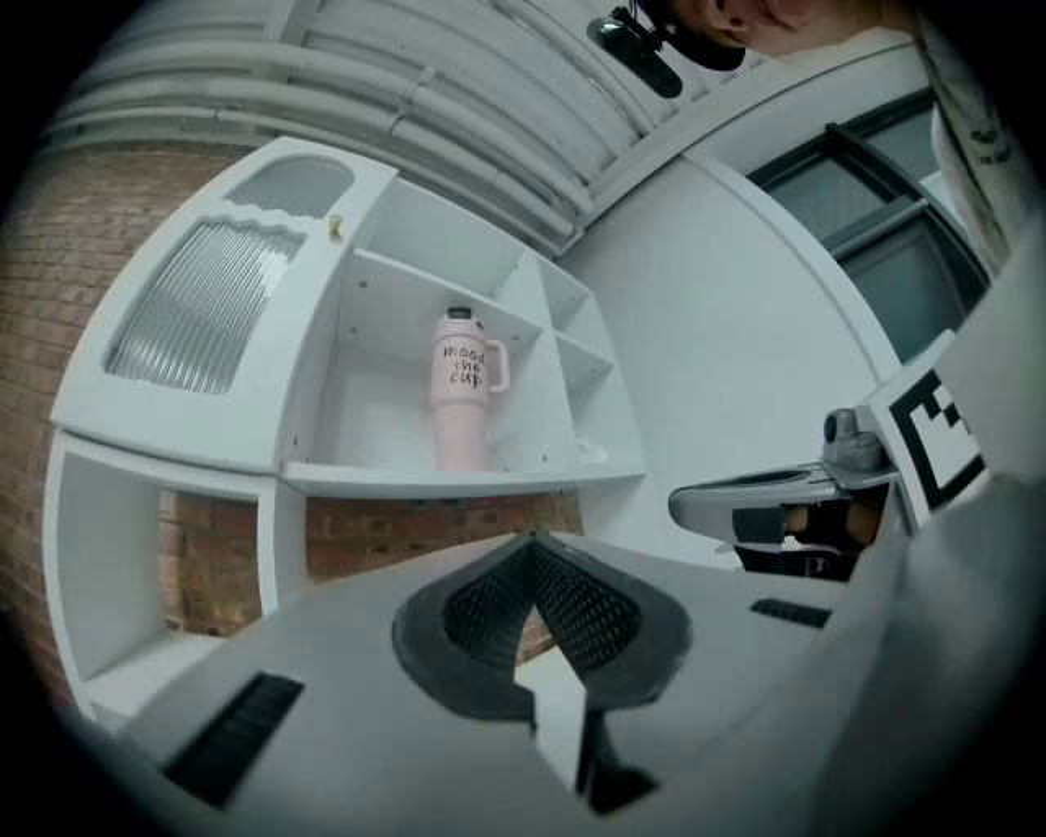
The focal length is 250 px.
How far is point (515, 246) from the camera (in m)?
0.606
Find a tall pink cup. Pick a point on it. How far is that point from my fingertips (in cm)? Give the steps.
Where the fingertips would meet: at (543, 527), depth: about 11.0 cm
Tall pink cup: at (458, 393), depth: about 33.0 cm
Forward = object depth - fingertip depth = 33.0 - 11.0 = 22.0 cm
Right of the fingertips: about -10.1 cm
Down from the fingertips: about -8.2 cm
Straight-line distance = sqrt(forward^2 + right^2 + down^2) = sqrt(22.0^2 + (-10.1)^2 + (-8.2)^2) = 25.6 cm
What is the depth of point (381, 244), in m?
0.517
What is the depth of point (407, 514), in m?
0.481
